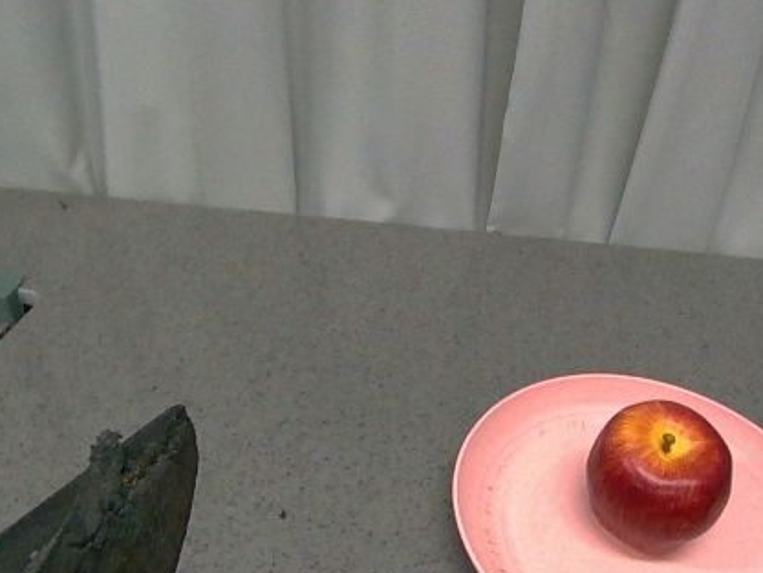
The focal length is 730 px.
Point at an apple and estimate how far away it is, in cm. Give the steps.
Location: (657, 462)
Edge pixels: (606, 527), (709, 424)
Size in pixels = √((709 - 606)² + (527 - 424)²) = 146 px
Physical size ≈ 8.2 cm
Distance = focal length · physical size / size in pixels = 730 · 8.2 / 146 = 41.0 cm
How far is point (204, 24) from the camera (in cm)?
66.8
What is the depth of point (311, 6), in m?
0.655
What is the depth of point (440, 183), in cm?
72.9
